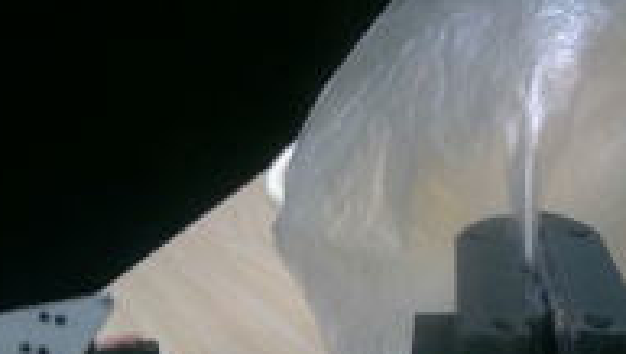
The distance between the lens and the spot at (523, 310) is 8 cm.
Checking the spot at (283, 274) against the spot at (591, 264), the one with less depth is the spot at (591, 264).
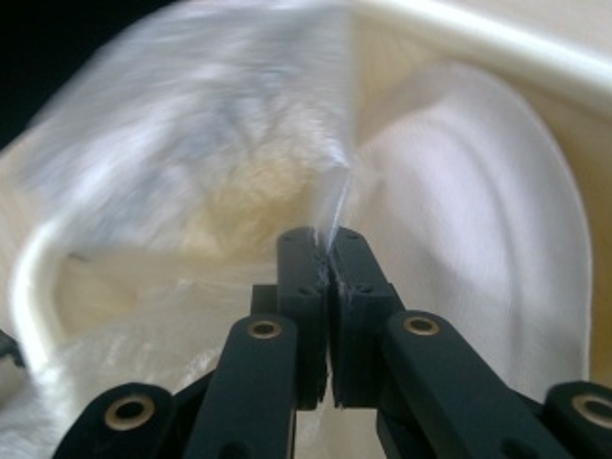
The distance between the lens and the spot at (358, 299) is 8 cm.
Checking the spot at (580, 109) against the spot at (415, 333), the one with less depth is the spot at (415, 333).
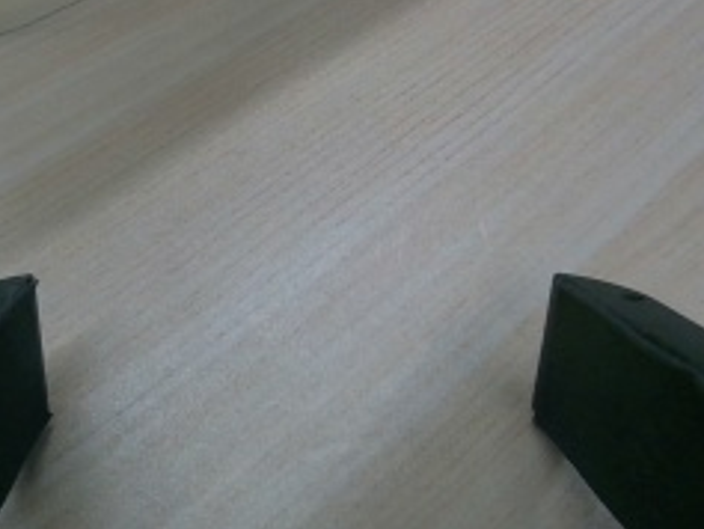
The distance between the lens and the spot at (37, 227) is 12 cm.
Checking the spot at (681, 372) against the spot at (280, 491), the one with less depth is the spot at (681, 372).
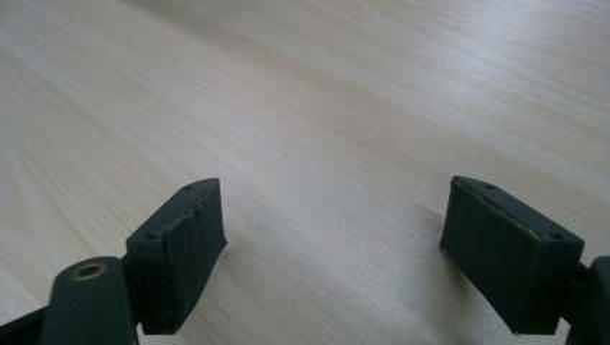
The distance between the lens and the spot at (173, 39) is 17 cm.
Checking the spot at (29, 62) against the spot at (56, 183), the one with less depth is the spot at (56, 183).
